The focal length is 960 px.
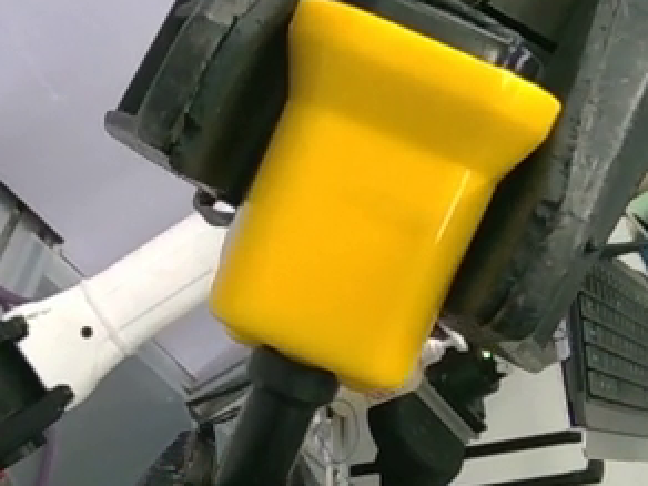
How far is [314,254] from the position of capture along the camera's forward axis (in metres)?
0.10

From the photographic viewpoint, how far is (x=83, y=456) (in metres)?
0.77

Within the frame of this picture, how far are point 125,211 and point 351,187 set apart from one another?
2.581 feet

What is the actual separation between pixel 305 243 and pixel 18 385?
467mm

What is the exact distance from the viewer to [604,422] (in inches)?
28.43

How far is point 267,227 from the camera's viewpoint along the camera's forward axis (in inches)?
3.97

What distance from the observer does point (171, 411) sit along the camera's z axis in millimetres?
902

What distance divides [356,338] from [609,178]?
0.04 m

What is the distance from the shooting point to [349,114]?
3.98 inches

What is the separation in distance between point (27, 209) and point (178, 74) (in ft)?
2.65

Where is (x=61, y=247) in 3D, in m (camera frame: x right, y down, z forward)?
(-0.245, 0.005, 0.885)

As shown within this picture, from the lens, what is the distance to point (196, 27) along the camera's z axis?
10.7 cm

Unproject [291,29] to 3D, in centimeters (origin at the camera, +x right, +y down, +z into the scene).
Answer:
(-0.4, -2.2, 10.3)

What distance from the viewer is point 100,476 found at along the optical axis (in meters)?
0.77

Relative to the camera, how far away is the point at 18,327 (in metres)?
0.53

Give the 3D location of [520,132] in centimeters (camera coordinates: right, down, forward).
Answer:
(2.0, -1.1, 10.0)
